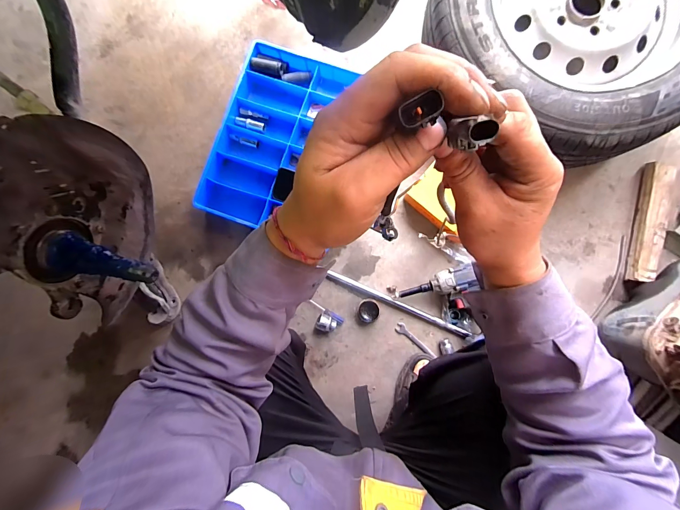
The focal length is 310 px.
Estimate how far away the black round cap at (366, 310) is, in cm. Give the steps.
Endpoints: (368, 299), (368, 324)
Physical size ≈ 6.3 cm
Size in the image = 324 − 299 = 25 px
Depth = focal length × physical size ÷ size in the image = 310 × 6.3 ÷ 25 = 78.1 cm
